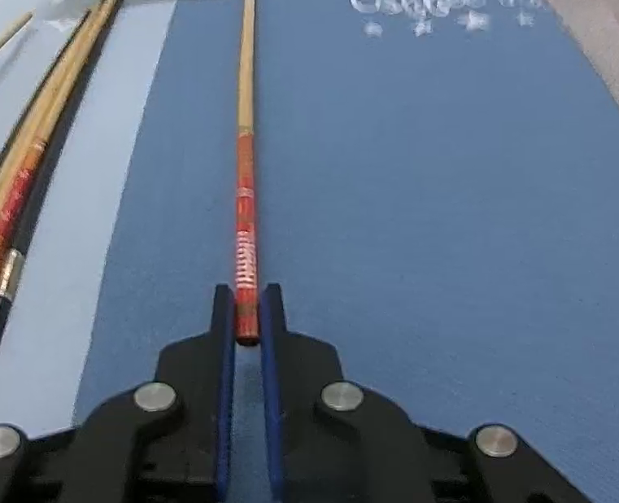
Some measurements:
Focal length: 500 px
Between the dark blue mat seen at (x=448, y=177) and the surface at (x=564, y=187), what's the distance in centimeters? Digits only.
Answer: 4.7
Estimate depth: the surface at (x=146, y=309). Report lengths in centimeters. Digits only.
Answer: 15.6
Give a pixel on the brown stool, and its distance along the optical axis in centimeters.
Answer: not found
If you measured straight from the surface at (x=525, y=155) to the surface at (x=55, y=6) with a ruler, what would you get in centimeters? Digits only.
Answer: 31.4
